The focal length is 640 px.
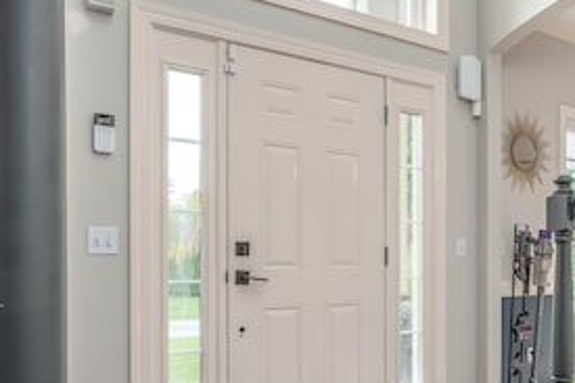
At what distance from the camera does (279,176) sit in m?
3.38

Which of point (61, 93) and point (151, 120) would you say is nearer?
point (61, 93)

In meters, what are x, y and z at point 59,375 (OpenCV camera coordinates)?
(-0.81, 0.68, 2.48)

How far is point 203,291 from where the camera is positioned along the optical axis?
3.16m

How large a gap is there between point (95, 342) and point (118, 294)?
22 centimetres

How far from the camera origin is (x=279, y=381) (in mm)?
3281

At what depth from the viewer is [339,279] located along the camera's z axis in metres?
3.49

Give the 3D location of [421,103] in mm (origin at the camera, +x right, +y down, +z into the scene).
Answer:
(815, -524, 3825)

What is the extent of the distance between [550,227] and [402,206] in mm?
1686

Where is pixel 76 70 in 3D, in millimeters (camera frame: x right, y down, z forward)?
(-862, -498, 3006)

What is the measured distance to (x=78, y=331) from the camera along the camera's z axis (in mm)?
2898

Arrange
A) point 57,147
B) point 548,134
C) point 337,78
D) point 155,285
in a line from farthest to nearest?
point 548,134 → point 337,78 → point 155,285 → point 57,147

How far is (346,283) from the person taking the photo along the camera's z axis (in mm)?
3505

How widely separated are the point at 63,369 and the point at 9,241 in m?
0.50

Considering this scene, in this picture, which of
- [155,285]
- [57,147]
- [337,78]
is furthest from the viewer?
[337,78]

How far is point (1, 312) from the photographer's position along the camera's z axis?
2423 mm

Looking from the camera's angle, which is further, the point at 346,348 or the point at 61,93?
the point at 346,348

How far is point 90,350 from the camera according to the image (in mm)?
2907

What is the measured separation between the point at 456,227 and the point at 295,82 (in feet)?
4.41

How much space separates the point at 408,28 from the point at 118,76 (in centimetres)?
168

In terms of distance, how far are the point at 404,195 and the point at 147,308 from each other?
160cm

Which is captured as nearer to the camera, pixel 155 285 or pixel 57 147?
pixel 57 147

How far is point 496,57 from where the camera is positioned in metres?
4.03
